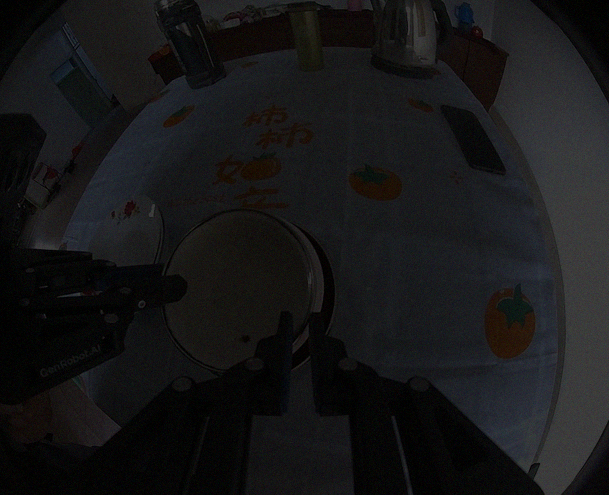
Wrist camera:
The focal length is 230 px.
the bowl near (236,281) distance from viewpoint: 19 cm
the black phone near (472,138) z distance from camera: 26 cm
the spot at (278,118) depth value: 34 cm
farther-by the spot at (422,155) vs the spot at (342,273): 4 cm
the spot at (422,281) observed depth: 20 cm
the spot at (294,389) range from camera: 19 cm
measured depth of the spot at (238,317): 18 cm
